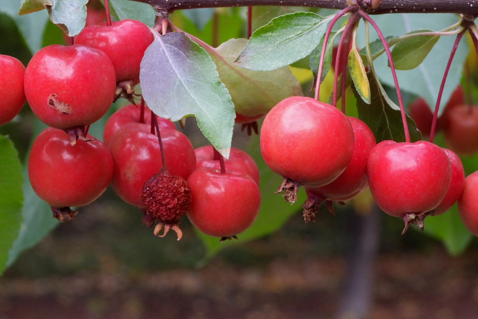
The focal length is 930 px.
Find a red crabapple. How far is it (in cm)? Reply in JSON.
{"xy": [306, 142], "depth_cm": 23.5}
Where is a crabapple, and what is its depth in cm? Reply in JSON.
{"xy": [346, 176], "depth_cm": 25.9}
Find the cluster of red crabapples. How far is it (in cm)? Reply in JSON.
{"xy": [122, 142], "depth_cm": 27.3}
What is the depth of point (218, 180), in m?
0.268
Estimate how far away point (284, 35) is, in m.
0.257
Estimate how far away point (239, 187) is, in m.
0.266
